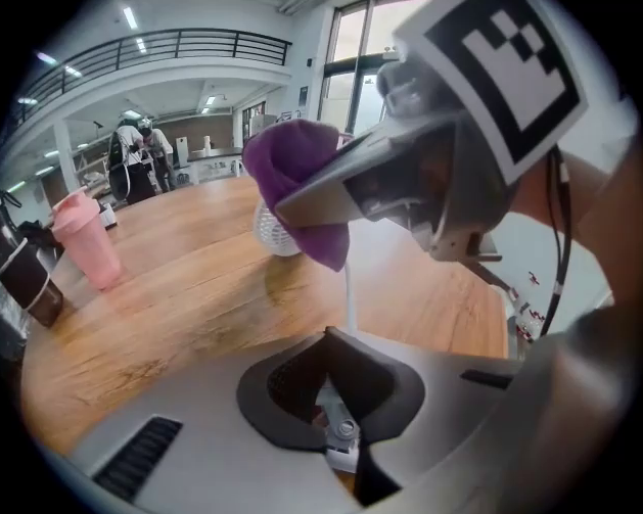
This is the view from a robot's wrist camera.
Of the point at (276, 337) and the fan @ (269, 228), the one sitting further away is the fan @ (269, 228).
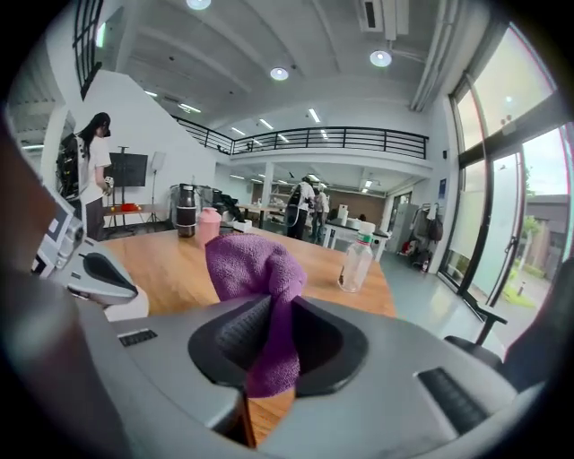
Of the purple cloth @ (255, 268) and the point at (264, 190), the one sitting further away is the point at (264, 190).
